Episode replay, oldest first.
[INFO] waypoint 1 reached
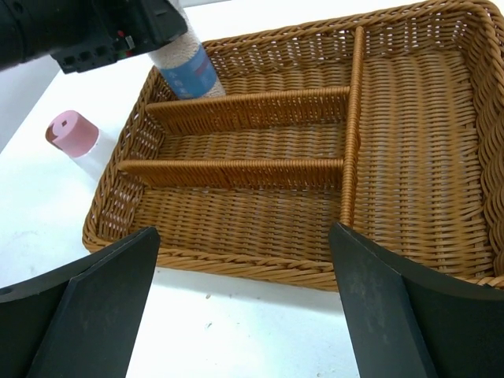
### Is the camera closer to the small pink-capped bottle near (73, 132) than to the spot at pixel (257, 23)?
yes

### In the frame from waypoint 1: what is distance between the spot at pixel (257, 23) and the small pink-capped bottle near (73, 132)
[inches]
13.0

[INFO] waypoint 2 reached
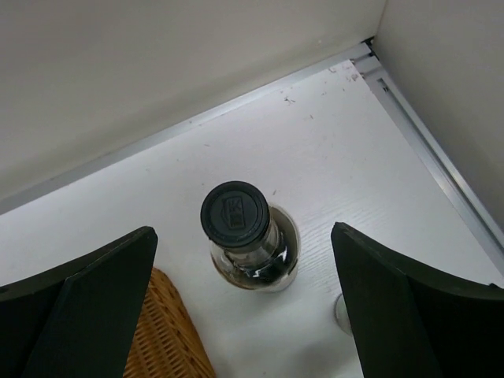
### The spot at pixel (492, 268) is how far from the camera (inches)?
13.6

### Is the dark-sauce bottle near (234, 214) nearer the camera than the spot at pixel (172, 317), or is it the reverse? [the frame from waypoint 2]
dark-sauce bottle near (234, 214)

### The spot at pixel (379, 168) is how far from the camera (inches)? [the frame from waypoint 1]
11.9

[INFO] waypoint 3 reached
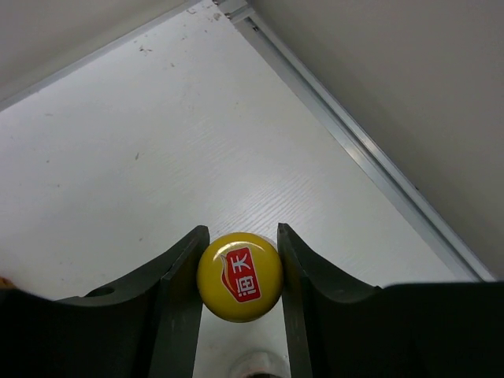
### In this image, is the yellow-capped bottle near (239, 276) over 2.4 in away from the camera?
yes

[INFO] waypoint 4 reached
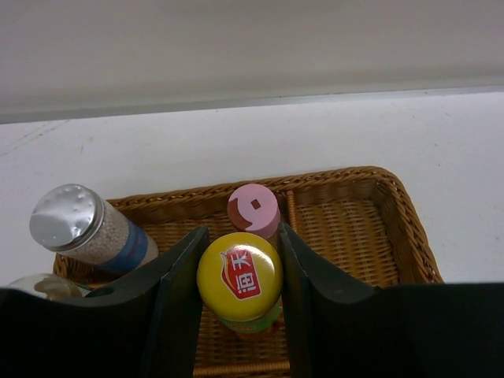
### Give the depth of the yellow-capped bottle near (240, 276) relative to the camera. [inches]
4.1

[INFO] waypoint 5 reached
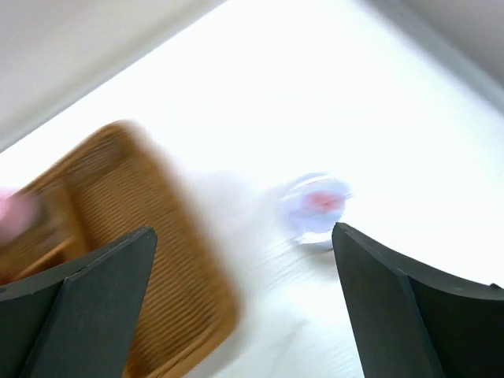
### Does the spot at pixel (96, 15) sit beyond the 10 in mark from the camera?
yes

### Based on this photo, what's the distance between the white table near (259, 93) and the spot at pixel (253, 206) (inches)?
6.2

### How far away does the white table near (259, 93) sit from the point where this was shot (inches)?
16.2

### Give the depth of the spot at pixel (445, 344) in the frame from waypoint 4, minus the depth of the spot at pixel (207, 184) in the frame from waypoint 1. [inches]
-12.7

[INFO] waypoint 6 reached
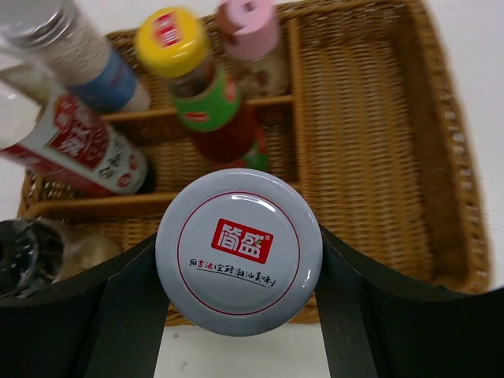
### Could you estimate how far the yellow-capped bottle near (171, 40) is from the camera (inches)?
5.7

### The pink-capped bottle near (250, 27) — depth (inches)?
9.4

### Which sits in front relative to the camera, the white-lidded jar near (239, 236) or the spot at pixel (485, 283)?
white-lidded jar near (239, 236)

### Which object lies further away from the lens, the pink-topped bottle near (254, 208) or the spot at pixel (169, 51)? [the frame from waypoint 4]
spot at pixel (169, 51)

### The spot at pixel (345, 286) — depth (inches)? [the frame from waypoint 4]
2.9

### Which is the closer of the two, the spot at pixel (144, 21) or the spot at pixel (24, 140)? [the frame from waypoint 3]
spot at pixel (24, 140)

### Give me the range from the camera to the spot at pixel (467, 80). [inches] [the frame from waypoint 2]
13.9

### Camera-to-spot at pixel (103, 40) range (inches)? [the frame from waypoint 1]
10.1

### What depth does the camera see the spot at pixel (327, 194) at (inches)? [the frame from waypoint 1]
12.1

